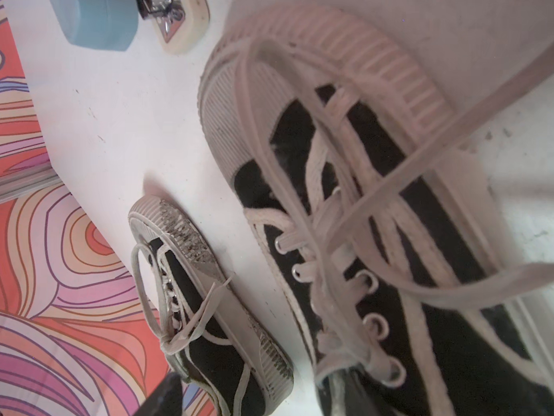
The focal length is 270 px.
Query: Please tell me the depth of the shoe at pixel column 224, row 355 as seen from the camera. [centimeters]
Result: Looks like 25.4 centimeters.
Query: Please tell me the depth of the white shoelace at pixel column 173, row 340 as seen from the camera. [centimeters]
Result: Looks like 25.5 centimeters.
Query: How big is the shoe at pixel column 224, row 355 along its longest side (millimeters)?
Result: About 233 millimeters.
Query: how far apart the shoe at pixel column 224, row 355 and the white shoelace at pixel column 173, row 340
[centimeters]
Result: They're about 5.0 centimeters apart.
